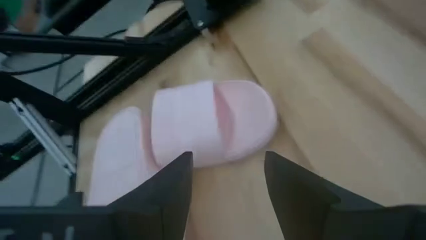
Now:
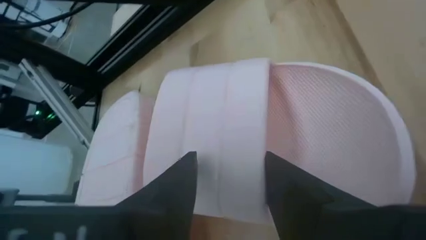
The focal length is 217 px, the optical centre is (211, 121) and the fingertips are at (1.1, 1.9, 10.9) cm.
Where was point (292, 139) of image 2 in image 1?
[229, 121]
